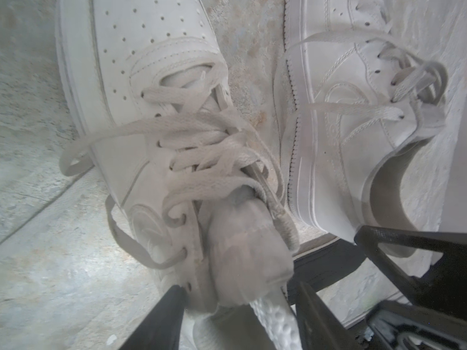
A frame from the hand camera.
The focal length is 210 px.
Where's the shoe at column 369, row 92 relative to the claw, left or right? right
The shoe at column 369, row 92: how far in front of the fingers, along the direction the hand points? 10.0cm
